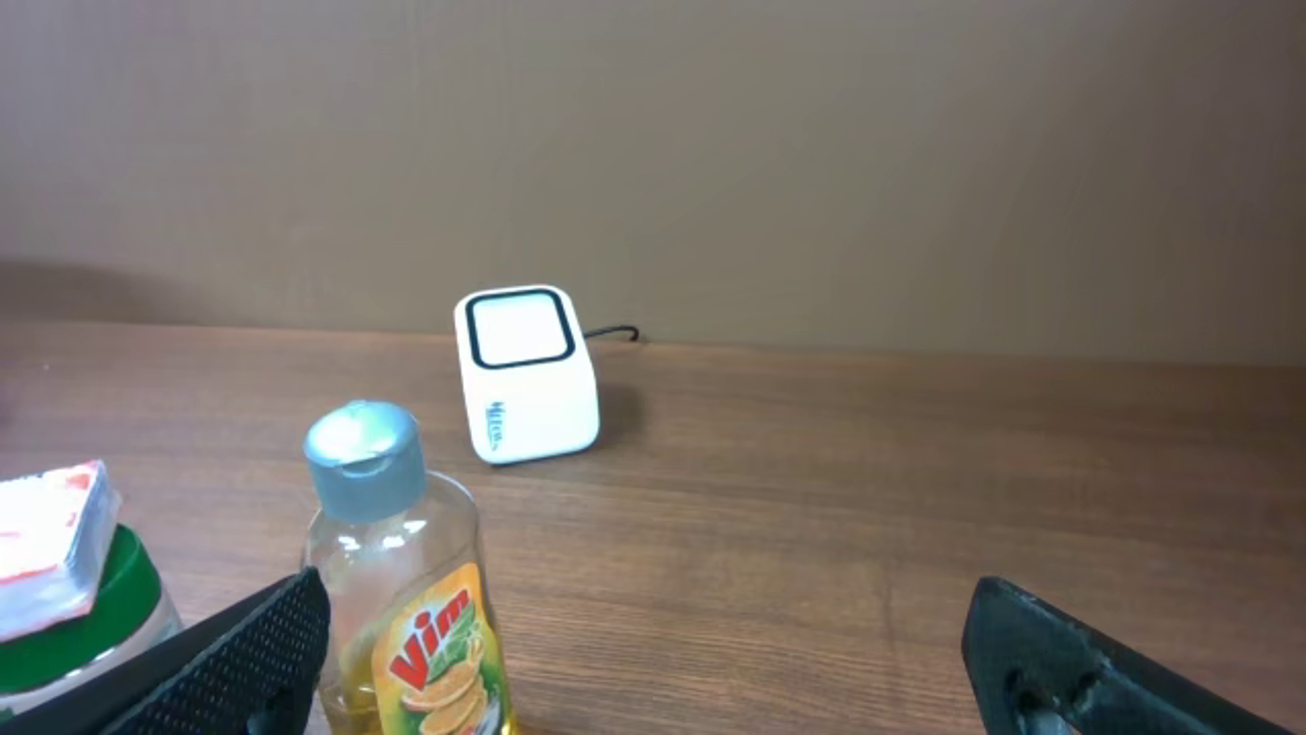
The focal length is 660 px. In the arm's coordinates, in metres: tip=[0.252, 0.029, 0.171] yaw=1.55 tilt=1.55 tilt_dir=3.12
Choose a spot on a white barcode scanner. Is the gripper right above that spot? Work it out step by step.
White barcode scanner: pixel (523, 356)
Going straight down, the gripper lands: below the image
Gap right in the image: about -0.090 m
Gap up in the image: about 0.349 m
Image right, in the arm's axes = (cos(yaw), sin(yaw)) = (cos(1.55), sin(1.55)) = (0.021, 1.000)
Image up, in the arm's axes = (-sin(yaw), cos(yaw)) = (-1.000, 0.021)
Move = gap right * image right + gap up * image up = -0.090 * (0.021, 1.000) + 0.349 * (-1.000, 0.021) = (-0.351, -0.083) m
Goal = tip + move = (0.252, 0.029) + (-0.351, -0.083) = (-0.099, -0.054) m
Distance to move = sqrt((-0.351)^2 + (-0.083)^2) = 0.361 m
Lined up (within 0.02 m)? 0.361 >= 0.02, so no
